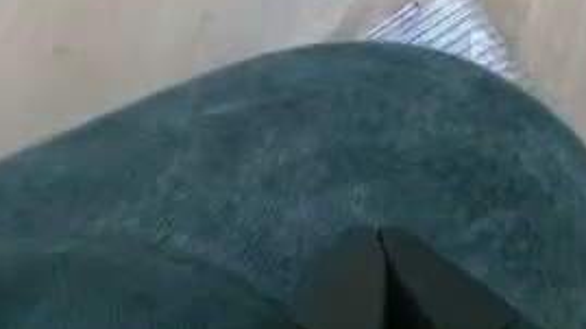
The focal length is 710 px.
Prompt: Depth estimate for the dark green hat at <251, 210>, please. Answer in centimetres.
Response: about 14.3 centimetres

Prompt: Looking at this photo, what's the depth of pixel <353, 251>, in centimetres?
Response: about 9.6 centimetres

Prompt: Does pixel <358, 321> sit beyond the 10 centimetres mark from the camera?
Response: no

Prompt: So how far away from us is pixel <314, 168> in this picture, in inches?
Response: about 5.7 inches

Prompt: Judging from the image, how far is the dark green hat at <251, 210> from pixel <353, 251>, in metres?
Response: about 0.050 metres

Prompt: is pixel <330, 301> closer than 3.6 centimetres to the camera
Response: no

